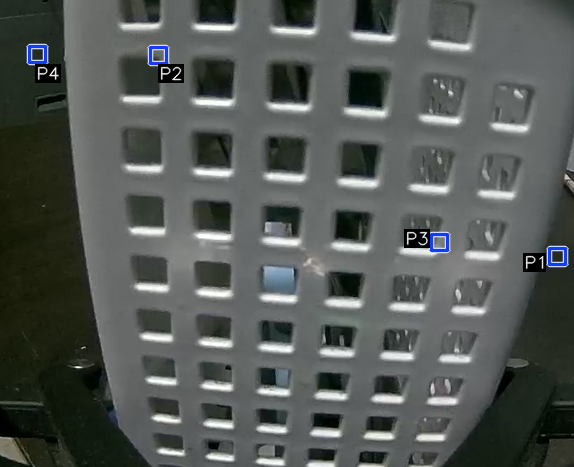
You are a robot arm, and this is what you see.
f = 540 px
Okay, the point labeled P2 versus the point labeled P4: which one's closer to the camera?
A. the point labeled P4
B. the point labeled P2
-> B
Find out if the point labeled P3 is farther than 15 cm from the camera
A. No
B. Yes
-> A
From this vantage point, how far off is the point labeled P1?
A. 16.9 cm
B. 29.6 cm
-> B
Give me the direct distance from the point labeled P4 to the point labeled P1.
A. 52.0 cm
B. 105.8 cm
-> B
